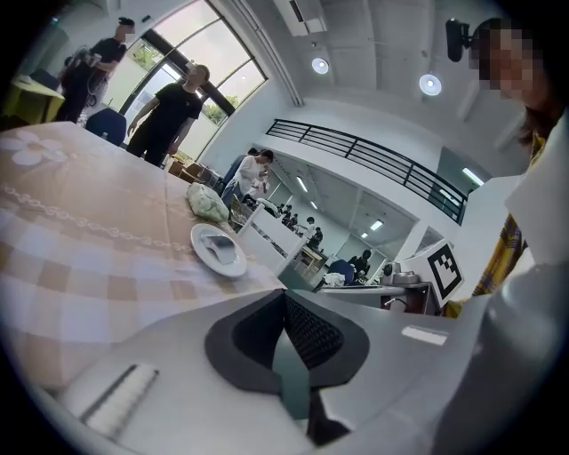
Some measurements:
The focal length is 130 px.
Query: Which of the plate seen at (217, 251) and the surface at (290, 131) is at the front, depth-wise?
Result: The plate seen at (217, 251).
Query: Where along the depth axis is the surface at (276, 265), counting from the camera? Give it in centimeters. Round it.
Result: 64 cm.
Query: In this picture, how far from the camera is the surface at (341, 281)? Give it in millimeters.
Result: 1869 mm.
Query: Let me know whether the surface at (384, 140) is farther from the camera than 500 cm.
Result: No.
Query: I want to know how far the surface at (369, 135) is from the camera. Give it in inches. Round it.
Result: 110 in.
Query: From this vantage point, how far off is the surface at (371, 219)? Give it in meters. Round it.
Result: 3.88 m.
